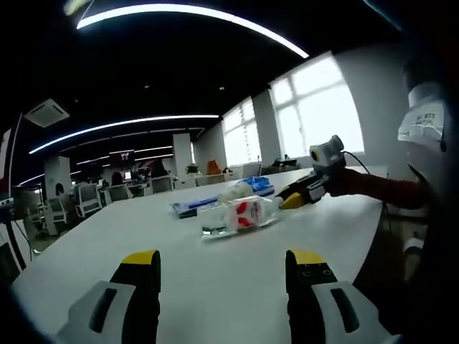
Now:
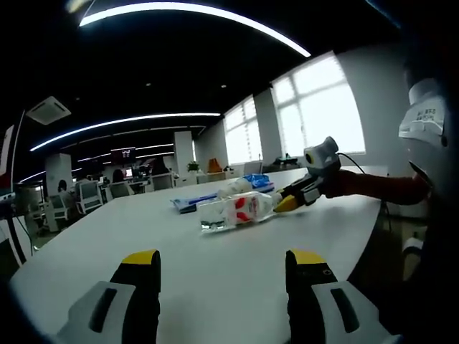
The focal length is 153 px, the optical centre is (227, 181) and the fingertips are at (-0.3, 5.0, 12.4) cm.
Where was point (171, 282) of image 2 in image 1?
[171, 286]
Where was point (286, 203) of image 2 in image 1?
[291, 201]
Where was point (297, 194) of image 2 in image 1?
[303, 191]
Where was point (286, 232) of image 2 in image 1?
[289, 236]
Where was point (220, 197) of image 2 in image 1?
[221, 202]
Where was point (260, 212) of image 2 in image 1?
[262, 217]
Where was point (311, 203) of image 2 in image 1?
[316, 200]
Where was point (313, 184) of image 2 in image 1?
[318, 182]
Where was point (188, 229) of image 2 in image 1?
[188, 234]
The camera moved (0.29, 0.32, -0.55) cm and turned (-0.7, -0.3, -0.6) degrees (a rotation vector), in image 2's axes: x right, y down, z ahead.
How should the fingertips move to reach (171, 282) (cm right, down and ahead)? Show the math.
In image 1: (171, 286)
Lens distortion: too large to triangulate
Estimated depth ~ 13.2 cm
Right of the camera ~ -6.1 cm
Down from the camera ~ 11.0 cm
From the fingertips = (right, down, depth) - fingertips = (-6.1, 11.0, 13.2) - (-0.3, 5.0, 12.4) = (-5.8, 6.0, 0.8) cm
Between the fingers? no
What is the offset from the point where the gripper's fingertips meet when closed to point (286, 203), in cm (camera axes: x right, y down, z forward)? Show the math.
In image 1: (291, 201)
Lens distortion: small
Corrected for the turn = (291, 201) rotated by (0.7, 0.3, 0.6) degrees = (292, 200)
Disparity in x = 292 - 286 = 6 px, too small to triangulate
Estimated depth ~ 28.0 cm
Right of the camera ~ 11.6 cm
Down from the camera ~ 4.4 cm
From the fingertips = (right, down, depth) - fingertips = (11.6, 4.4, 28.0) - (-0.3, 5.0, 12.4) = (11.9, -0.6, 15.6) cm
Between the fingers? no
